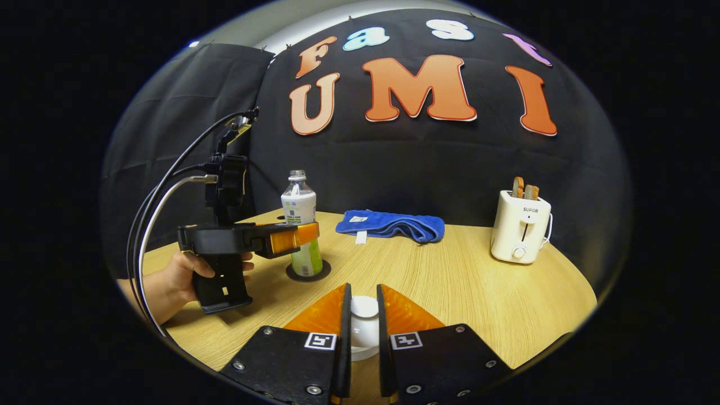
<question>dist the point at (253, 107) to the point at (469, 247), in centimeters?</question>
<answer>about 142.3 cm</answer>
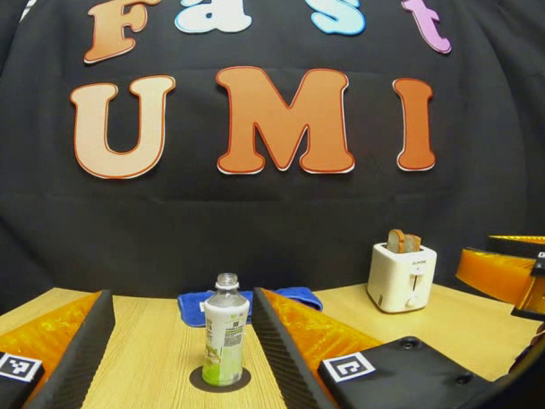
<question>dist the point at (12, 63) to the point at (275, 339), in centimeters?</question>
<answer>about 116.6 cm</answer>
